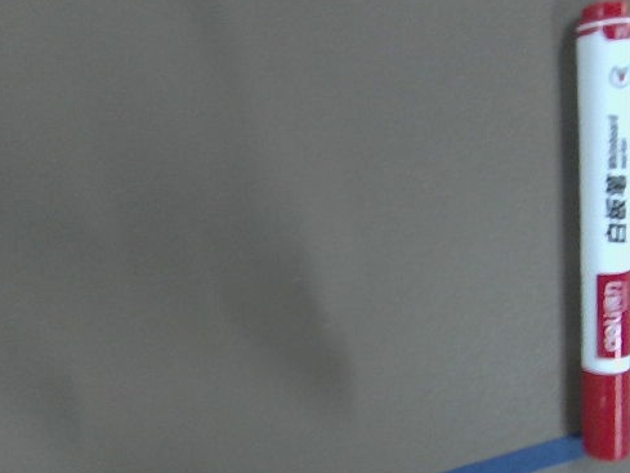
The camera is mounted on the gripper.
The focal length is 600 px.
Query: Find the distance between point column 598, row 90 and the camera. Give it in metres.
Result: 0.182 m
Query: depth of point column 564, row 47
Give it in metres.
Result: 0.186 m
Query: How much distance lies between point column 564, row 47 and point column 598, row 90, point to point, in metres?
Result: 0.017 m
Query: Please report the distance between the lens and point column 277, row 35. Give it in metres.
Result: 0.180 m
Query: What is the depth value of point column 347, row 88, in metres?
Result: 0.183 m
